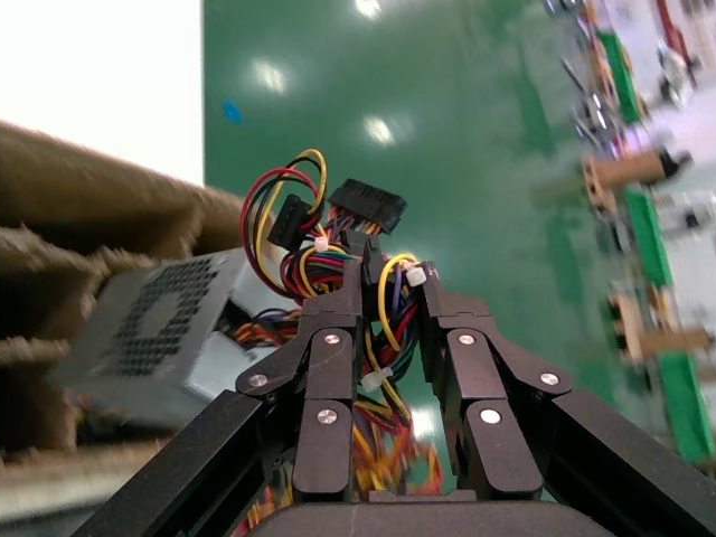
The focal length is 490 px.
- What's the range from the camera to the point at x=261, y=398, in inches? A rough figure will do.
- ~4 in.
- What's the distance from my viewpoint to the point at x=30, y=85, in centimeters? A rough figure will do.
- ~64 cm.
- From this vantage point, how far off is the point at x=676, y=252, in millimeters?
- ~4132 mm.
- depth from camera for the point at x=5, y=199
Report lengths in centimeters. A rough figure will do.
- ~44 cm.
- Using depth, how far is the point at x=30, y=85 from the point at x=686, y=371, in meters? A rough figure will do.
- ~4.34 m.
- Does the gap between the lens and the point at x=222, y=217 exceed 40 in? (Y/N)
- N.
